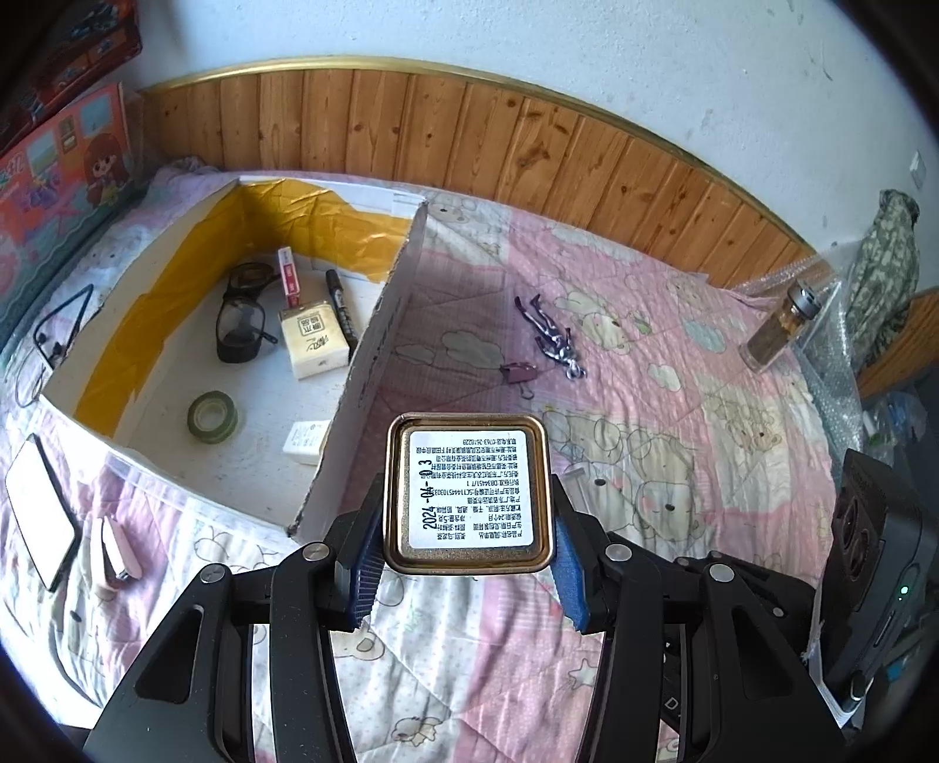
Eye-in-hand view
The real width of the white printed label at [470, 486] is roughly 3.3 cm.
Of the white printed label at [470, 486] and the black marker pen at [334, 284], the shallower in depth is the white printed label.
